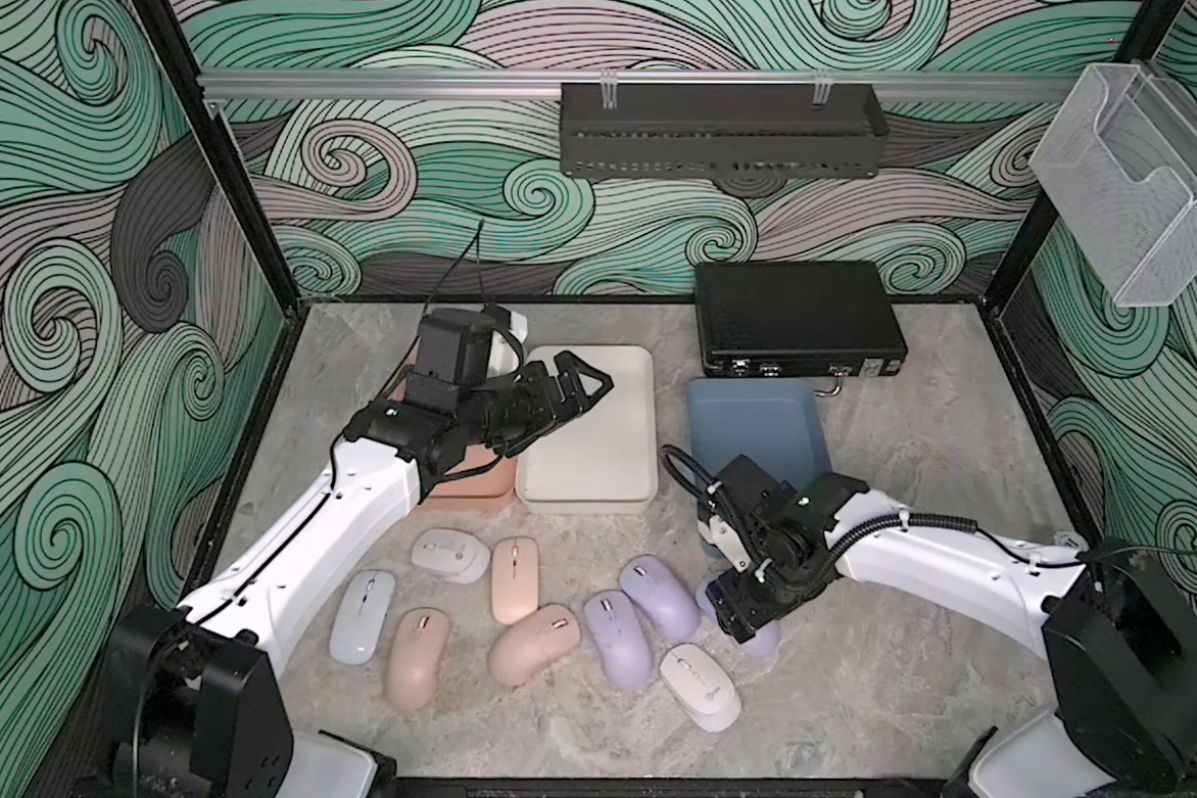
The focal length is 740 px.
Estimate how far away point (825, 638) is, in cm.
87.6
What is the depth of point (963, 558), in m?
0.521
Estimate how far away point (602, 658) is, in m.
0.842
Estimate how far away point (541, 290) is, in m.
1.269
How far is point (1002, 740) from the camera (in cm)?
63.1
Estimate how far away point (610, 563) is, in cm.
94.1
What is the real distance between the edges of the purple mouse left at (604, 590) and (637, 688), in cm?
11.4
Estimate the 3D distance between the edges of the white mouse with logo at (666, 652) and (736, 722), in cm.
10.2
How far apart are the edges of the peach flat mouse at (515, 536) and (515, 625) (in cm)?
10.5
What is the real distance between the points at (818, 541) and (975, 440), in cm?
58.0
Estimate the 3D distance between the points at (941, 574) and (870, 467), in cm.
52.2
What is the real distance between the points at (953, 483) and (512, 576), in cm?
60.7
